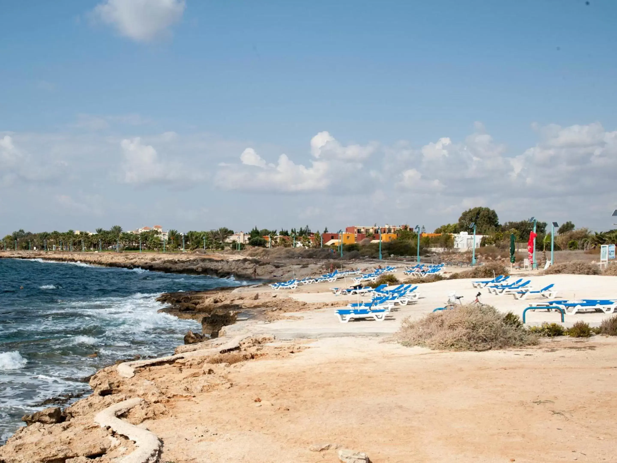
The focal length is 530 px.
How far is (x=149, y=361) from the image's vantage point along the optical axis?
462 inches

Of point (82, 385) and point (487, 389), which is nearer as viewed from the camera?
point (487, 389)

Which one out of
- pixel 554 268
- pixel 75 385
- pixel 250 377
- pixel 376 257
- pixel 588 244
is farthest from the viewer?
pixel 376 257

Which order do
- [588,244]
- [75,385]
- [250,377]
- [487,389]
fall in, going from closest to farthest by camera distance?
1. [487,389]
2. [250,377]
3. [75,385]
4. [588,244]

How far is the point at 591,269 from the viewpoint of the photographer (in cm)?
2536

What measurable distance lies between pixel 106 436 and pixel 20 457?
1034 millimetres

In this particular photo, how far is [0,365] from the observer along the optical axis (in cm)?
1363

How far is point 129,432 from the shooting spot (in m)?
6.97

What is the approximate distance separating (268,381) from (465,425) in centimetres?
386

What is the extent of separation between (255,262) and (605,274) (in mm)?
49779

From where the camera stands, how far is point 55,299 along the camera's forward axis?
33.0 metres

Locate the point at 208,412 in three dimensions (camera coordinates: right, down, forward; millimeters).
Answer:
(-1474, 2673, 7891)

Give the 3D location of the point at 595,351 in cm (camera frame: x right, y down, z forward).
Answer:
(560, 233, 1041)

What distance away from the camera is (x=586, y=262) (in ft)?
97.6

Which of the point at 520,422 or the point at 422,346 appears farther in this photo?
the point at 422,346

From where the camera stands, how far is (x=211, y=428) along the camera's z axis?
281 inches

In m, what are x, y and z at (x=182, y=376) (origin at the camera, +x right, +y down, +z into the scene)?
(-2.44, 2.79, 10.33)

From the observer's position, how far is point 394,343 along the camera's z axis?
1223 centimetres

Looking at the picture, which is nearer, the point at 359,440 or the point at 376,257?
the point at 359,440

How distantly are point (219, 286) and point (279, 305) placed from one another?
21675mm

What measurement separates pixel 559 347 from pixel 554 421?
480cm

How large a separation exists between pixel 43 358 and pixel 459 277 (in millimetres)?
21265

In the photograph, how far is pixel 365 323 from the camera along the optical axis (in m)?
15.8
